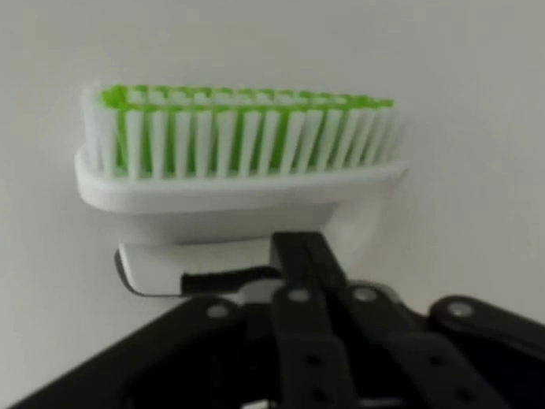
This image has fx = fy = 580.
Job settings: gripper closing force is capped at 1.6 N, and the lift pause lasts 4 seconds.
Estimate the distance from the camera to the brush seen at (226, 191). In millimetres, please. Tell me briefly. Approximately 165 mm.
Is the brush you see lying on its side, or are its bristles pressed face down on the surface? It is lying on its side, with its bristles not pressed face down.
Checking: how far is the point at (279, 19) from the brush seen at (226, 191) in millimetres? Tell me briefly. Roughly 68 mm.
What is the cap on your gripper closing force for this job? 1.6 N
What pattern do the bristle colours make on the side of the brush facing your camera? white tufts with green between them
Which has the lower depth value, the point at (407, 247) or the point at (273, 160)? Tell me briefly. The point at (273, 160).
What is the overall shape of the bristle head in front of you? long and narrow, with rounded ends
